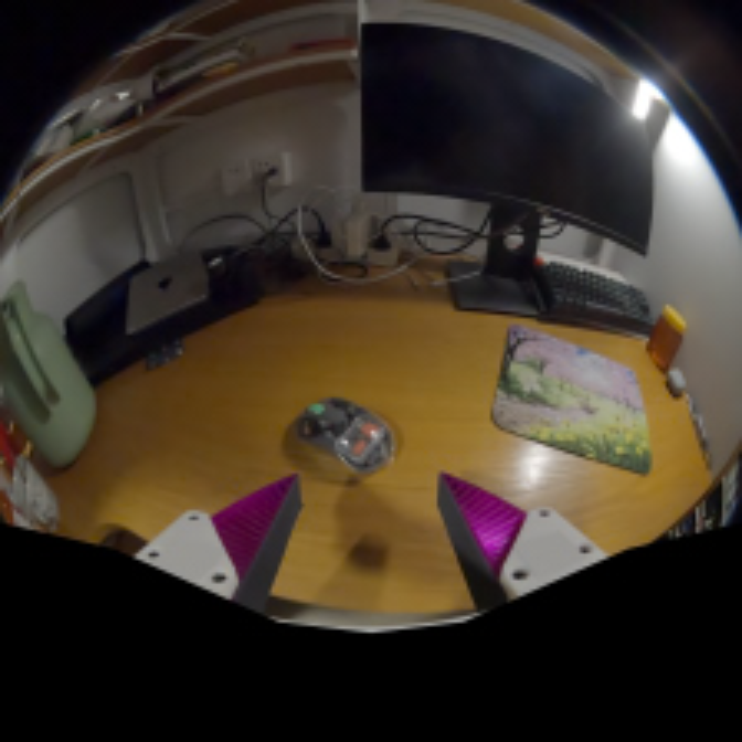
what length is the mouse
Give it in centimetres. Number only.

9.2

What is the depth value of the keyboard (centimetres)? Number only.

41.0

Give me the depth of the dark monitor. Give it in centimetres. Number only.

27.2

